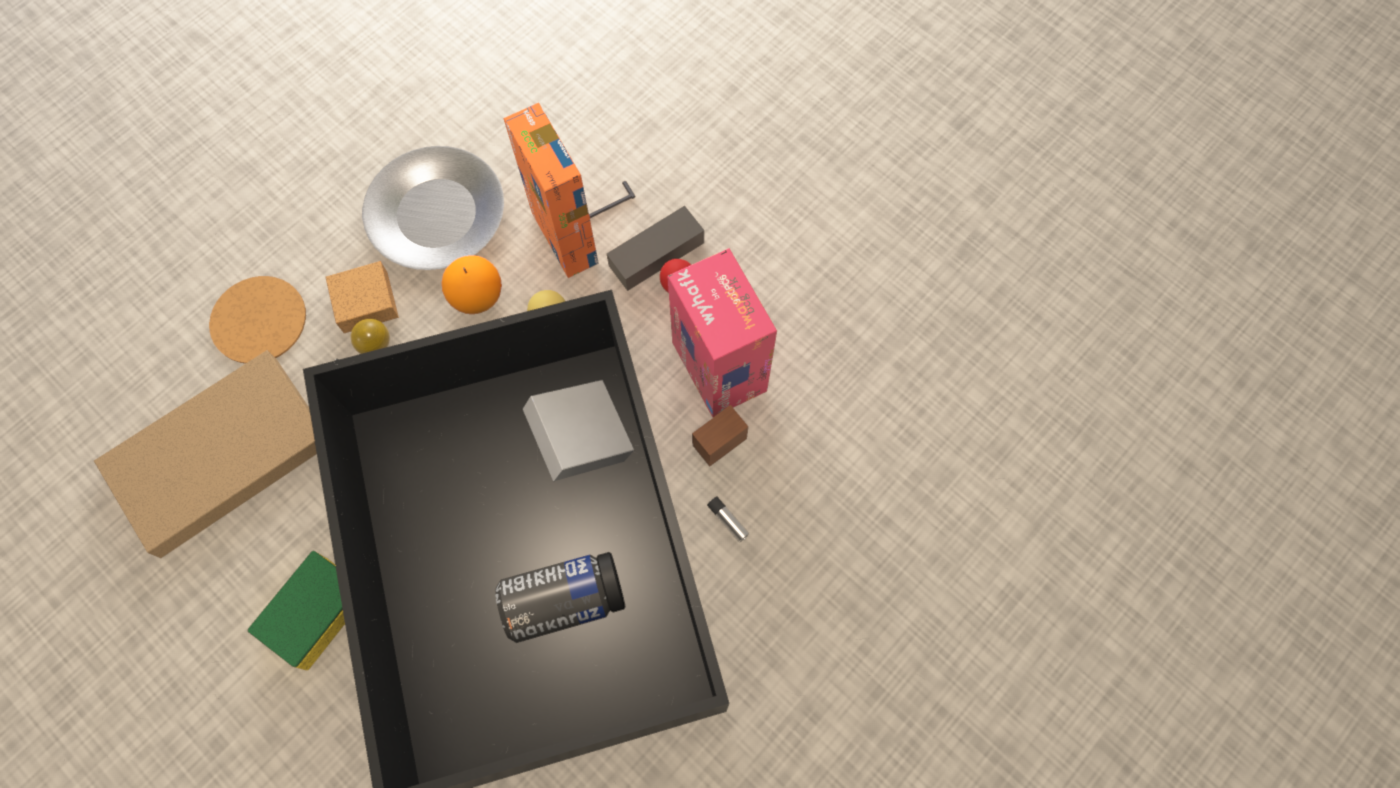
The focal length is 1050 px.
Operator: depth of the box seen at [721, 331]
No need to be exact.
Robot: 95 centimeters
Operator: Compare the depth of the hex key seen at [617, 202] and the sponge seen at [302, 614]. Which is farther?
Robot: the hex key
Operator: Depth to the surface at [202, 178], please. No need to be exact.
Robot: 120 centimeters
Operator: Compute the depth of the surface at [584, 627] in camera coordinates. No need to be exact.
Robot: 102 centimeters
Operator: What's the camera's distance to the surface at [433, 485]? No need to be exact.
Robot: 107 centimeters
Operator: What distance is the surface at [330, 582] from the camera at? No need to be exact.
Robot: 100 centimeters
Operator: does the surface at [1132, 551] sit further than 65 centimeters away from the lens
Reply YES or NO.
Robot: YES
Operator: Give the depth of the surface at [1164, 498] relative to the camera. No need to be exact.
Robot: 106 centimeters
